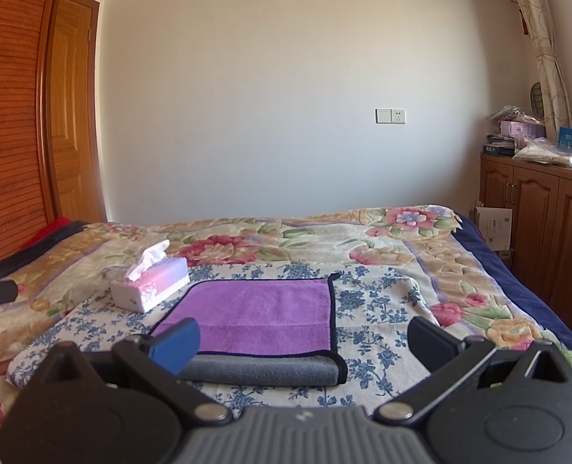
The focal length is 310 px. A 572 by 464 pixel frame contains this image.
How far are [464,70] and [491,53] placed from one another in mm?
271

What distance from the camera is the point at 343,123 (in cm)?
172.3

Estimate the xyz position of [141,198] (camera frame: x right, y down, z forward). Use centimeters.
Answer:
(-100.2, -23.5, 201.1)

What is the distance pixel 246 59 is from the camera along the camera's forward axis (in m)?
1.676

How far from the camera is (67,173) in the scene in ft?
5.277

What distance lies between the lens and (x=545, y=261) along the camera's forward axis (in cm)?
101.8

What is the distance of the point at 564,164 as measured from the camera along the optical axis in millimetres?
886

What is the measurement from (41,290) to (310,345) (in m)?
0.731

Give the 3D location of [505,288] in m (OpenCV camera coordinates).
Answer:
(0.474, 0.119, 0.553)

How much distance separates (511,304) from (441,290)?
15.5cm

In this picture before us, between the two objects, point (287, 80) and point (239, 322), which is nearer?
point (239, 322)

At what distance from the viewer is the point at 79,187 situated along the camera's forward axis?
5.688 feet

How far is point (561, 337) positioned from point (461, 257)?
36.9cm

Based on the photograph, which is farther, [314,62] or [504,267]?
[314,62]

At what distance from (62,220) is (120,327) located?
2.717ft

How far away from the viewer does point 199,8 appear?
5.227 ft

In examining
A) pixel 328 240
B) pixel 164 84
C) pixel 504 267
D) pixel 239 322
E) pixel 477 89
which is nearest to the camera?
pixel 239 322

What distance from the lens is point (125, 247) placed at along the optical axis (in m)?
0.977

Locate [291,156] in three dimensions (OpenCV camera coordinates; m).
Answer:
(0.031, -0.442, 1.816)

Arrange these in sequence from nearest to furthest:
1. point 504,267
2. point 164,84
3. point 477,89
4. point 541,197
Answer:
point 504,267
point 541,197
point 477,89
point 164,84

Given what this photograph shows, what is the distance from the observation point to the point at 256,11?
5.172 feet

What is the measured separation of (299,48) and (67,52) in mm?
1535

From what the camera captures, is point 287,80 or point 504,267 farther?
point 287,80
